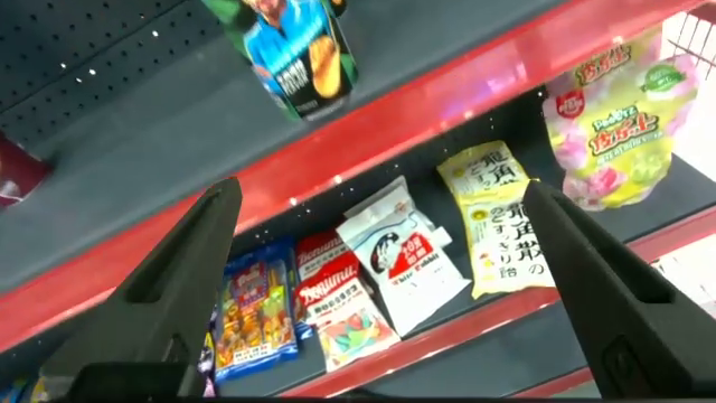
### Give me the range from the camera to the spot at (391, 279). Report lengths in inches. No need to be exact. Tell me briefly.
The spot at (391, 279) has a depth from the camera of 23 inches.

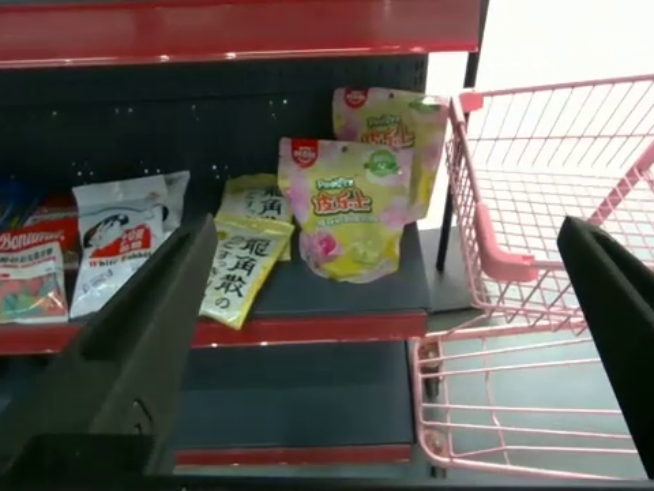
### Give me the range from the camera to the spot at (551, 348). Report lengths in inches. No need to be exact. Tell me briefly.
The spot at (551, 348) has a depth from the camera of 42 inches.

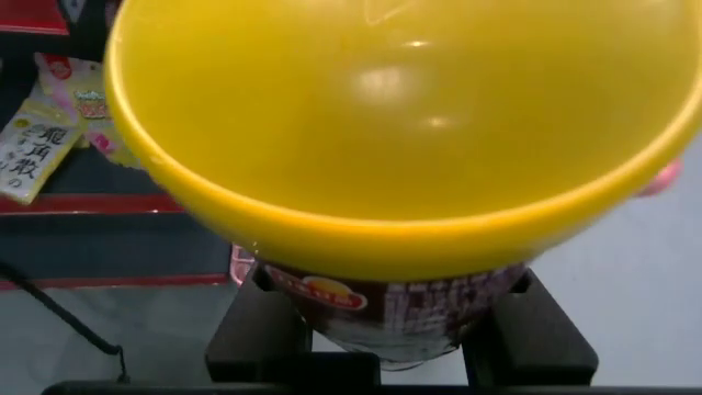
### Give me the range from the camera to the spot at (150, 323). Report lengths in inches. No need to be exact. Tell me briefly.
The spot at (150, 323) has a depth from the camera of 41 inches.

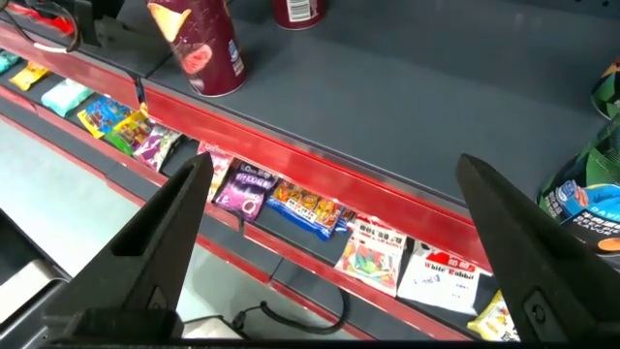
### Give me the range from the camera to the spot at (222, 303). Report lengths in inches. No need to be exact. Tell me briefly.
The spot at (222, 303) has a depth from the camera of 44 inches.

